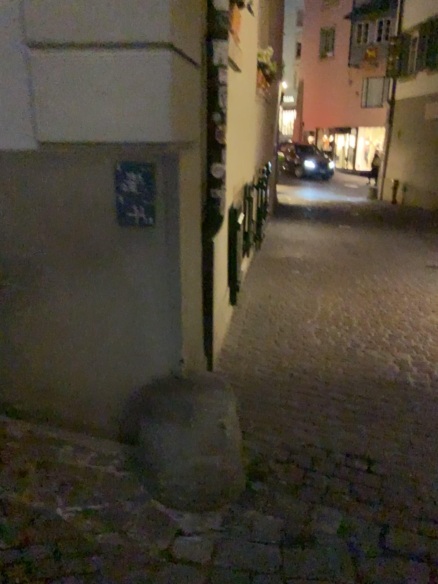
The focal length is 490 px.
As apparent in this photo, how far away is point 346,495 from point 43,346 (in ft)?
4.59

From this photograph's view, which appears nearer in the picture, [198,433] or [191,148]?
[198,433]

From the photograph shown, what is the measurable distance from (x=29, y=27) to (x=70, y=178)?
524mm

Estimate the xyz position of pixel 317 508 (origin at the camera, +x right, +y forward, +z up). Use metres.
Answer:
(0.39, 1.91, -0.88)

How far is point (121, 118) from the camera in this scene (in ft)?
5.73

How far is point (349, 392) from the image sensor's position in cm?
289

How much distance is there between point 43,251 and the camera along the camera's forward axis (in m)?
1.90

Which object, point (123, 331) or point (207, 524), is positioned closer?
point (207, 524)

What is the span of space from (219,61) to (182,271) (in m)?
1.05

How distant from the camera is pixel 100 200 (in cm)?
180

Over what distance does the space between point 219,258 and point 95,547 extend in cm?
232

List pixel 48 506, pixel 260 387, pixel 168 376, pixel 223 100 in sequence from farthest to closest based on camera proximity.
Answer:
1. pixel 260 387
2. pixel 223 100
3. pixel 168 376
4. pixel 48 506

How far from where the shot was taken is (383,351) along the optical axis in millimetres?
3527

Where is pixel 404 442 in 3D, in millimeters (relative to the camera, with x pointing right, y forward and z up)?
(909, 2375, -768)

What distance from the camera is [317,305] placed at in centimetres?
453

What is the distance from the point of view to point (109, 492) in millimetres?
1850

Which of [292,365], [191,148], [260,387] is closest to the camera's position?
[191,148]

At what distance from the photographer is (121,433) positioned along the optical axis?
2.08m

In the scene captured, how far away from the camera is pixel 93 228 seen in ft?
6.04

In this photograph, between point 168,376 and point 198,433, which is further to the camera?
point 168,376

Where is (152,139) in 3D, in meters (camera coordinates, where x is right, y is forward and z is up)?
(-0.24, 1.75, 0.53)

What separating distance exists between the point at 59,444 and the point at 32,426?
0.58 feet

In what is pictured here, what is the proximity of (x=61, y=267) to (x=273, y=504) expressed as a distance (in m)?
1.26
